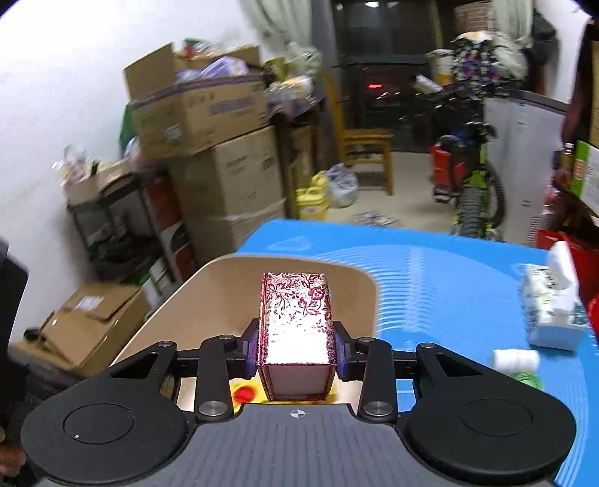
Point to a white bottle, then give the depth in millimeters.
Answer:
(516, 360), 230 millimeters

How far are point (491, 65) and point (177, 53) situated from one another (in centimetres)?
197.4

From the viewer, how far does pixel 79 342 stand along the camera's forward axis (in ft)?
2.161

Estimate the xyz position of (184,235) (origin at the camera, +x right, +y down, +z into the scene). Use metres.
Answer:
(-0.480, -0.118, 1.110)

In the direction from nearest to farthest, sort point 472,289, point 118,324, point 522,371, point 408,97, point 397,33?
point 522,371 → point 472,289 → point 118,324 → point 397,33 → point 408,97

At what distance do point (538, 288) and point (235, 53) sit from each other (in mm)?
1252

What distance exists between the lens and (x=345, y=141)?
1773 millimetres

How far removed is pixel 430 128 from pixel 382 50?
100.6cm

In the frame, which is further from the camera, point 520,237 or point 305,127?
point 305,127

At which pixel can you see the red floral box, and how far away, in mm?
(296, 318), 122 mm

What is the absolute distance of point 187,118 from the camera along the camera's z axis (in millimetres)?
692

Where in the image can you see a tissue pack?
[550,304]

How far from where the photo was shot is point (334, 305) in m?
0.311

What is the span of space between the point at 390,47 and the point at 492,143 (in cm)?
175.0

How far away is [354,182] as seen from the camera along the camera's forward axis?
5.769ft

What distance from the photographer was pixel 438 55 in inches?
67.49

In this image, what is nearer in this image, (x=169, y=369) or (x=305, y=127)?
(x=169, y=369)

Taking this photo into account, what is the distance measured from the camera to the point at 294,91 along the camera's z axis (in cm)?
121.2

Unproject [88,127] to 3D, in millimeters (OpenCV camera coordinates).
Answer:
(-938, -604, 872)

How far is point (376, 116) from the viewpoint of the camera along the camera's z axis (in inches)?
105.90
